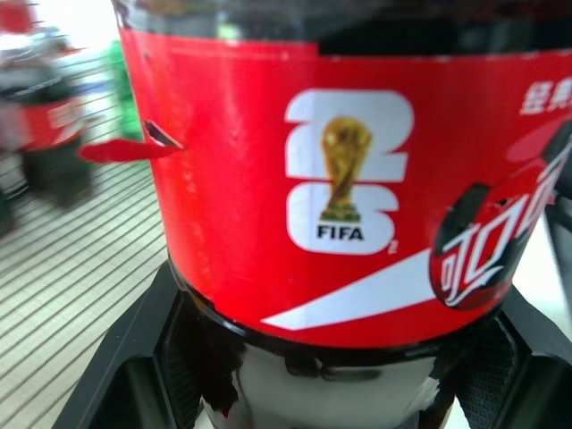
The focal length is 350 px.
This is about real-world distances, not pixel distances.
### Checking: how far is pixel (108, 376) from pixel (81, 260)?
0.265 m

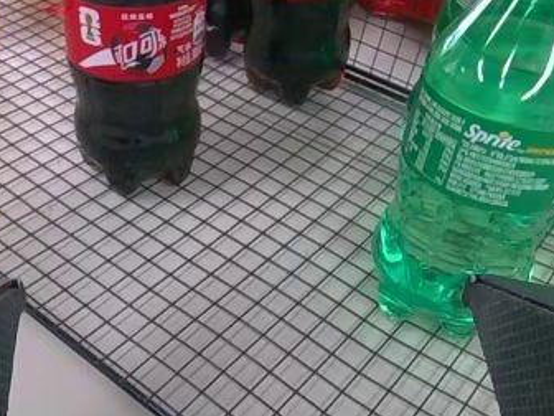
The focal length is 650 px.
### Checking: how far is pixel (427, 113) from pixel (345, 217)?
0.112 m

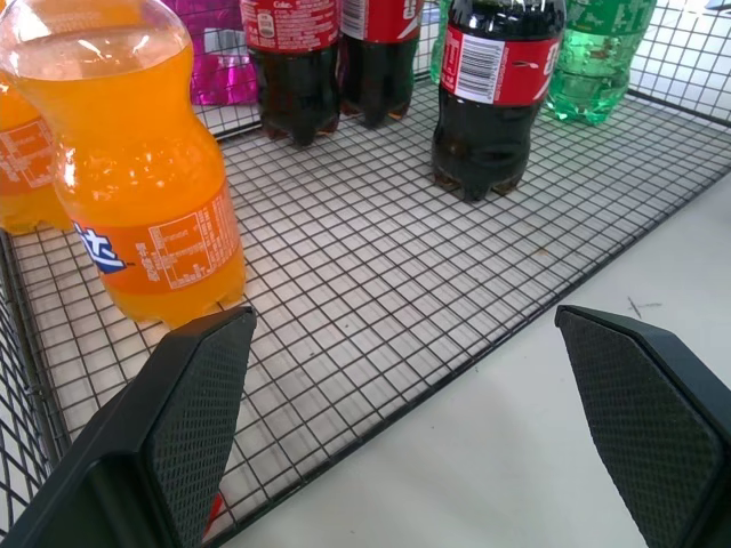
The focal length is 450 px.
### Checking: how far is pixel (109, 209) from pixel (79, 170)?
0.016 m

